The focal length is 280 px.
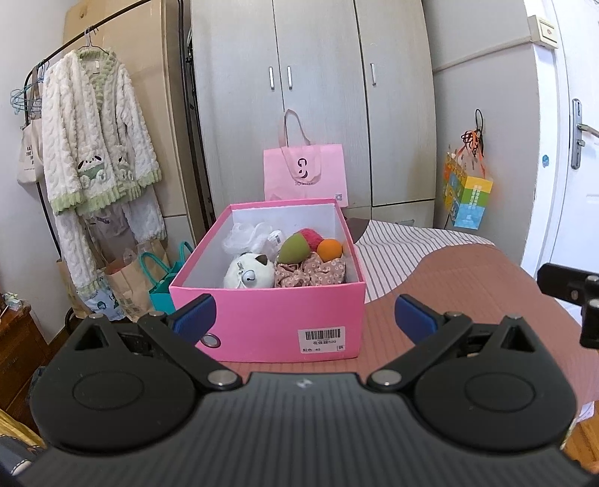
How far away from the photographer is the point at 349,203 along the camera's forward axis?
123.0cm

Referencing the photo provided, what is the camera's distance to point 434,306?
0.37 metres

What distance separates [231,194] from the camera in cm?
115.9

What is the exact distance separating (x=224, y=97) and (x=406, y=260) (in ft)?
3.05

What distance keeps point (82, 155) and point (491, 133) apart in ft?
4.67

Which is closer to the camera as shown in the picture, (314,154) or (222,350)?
(222,350)

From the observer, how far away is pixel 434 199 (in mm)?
1268

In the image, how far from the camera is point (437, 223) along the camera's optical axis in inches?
51.41

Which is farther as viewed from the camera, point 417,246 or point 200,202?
point 200,202

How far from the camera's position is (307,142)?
111.3 centimetres

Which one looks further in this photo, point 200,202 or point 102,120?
point 200,202

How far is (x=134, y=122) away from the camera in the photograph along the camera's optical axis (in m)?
0.96

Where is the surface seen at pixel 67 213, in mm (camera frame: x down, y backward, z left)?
(-59, -706, 805)

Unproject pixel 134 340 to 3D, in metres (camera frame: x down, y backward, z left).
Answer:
(0.037, -0.077, 0.057)

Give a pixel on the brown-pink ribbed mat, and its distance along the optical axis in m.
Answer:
[467,284], 0.400 m

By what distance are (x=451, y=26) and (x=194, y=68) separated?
1095 mm

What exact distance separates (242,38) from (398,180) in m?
0.92

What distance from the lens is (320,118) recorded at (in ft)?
3.55

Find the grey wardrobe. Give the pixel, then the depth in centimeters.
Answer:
(318, 93), 104.2 centimeters
